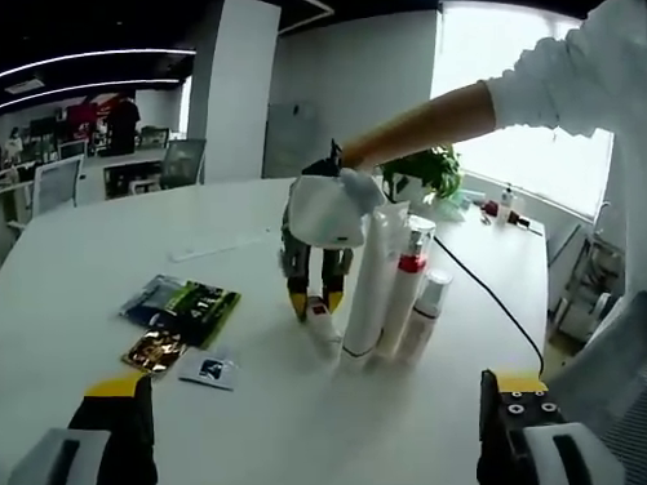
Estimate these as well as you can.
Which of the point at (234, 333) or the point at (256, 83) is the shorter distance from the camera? The point at (234, 333).
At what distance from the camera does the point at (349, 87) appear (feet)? 9.1ft.
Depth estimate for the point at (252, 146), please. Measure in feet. 9.6ft.
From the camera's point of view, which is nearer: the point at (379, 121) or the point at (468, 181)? The point at (468, 181).
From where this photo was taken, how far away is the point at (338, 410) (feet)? 0.8ft.
